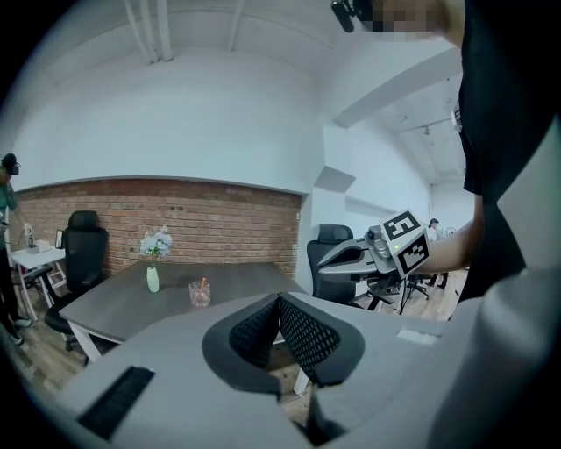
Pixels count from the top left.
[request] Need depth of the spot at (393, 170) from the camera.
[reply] 1.79 m
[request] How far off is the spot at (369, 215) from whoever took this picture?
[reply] 1.63 m
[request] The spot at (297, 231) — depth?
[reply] 1.30 m
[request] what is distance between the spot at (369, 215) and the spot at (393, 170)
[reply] 1.09 m
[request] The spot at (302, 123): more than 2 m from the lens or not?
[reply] No
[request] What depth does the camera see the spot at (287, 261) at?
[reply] 1.27 m
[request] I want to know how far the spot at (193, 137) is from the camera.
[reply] 0.78 m
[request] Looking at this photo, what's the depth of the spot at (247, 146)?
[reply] 0.95 m
